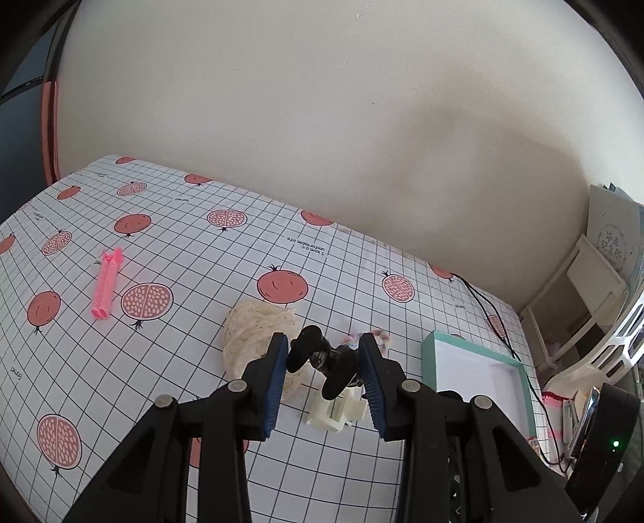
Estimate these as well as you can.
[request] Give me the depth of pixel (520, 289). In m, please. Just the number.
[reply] 0.525
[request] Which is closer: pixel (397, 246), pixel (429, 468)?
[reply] pixel (429, 468)
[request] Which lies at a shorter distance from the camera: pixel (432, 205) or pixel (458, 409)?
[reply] pixel (458, 409)
